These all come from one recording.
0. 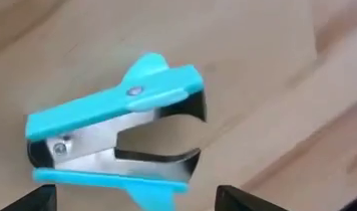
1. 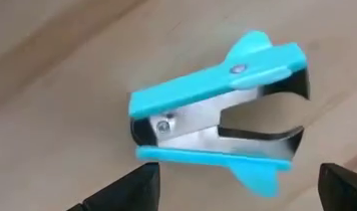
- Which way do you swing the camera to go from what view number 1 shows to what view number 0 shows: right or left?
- right
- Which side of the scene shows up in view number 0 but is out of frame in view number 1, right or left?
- right
